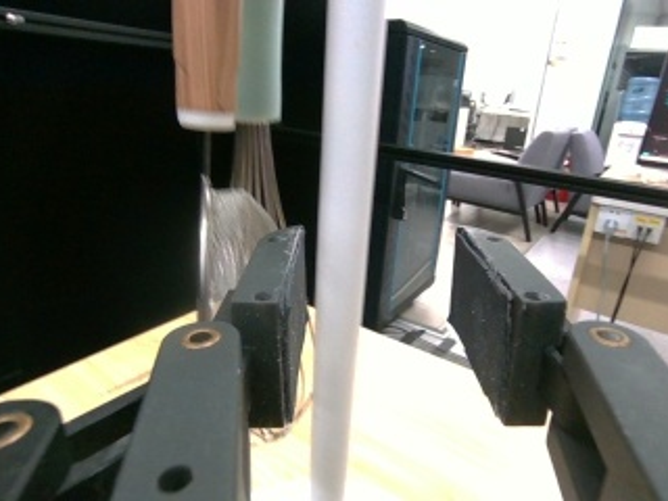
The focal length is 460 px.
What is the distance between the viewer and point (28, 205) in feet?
3.417

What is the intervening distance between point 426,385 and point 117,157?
3.306 feet

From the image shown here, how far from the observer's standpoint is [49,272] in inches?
44.14

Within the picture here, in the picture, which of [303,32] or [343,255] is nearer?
[343,255]

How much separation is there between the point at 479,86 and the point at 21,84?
443.5 centimetres

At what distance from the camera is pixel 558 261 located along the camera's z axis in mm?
2736

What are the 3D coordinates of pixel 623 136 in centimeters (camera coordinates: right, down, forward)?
(250.7, -98.8, 380.5)

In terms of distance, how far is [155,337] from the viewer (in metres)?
0.558

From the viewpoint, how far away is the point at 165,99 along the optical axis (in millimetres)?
1223

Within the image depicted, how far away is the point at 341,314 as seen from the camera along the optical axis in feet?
0.589

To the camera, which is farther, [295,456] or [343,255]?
[295,456]

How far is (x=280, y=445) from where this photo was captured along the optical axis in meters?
0.406

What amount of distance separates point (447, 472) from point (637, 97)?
4.385 m

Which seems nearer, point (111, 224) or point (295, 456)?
point (295, 456)

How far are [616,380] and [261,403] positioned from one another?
0.179ft

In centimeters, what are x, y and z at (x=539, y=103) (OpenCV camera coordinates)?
(198.9, -142.5, 429.0)

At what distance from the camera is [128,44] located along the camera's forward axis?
107.3 cm

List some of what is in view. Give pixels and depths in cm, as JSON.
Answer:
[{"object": "pole", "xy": [347, 209], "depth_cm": 16.3}]
